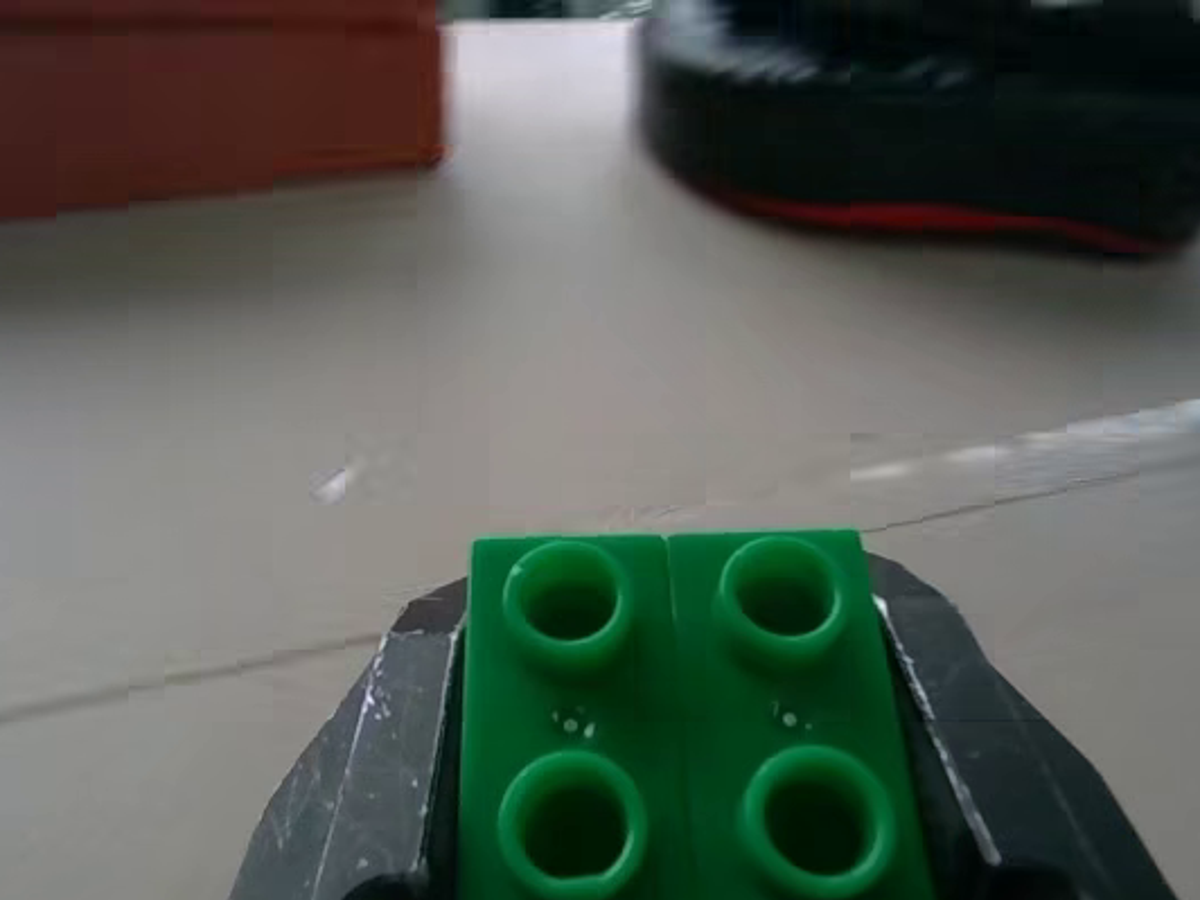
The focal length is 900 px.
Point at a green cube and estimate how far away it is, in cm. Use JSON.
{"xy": [695, 745], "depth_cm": 6.6}
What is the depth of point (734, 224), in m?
0.351
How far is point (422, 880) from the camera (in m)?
0.057
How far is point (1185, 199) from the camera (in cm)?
31.8
